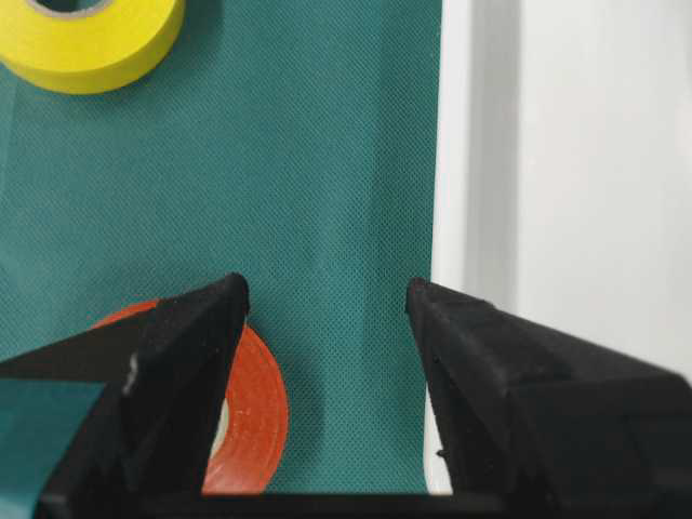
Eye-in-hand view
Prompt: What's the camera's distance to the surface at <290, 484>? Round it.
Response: 24 cm

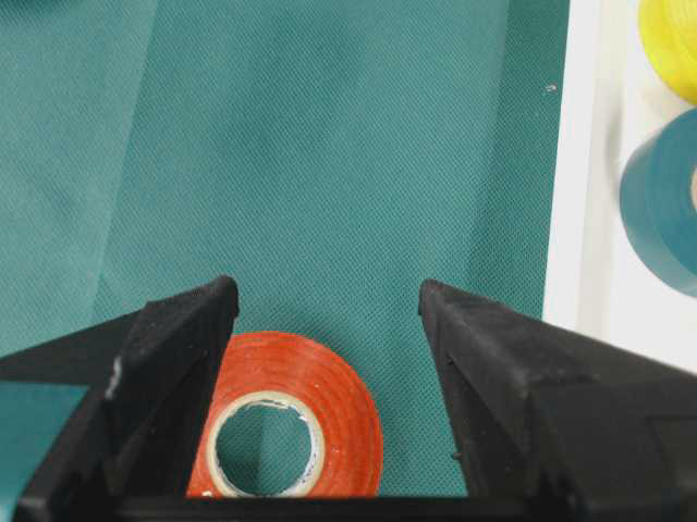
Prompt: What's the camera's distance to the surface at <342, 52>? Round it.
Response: 27 cm

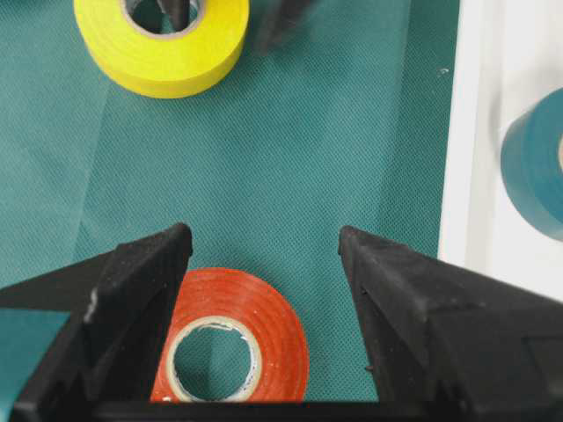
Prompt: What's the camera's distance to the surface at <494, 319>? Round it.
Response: 9 cm

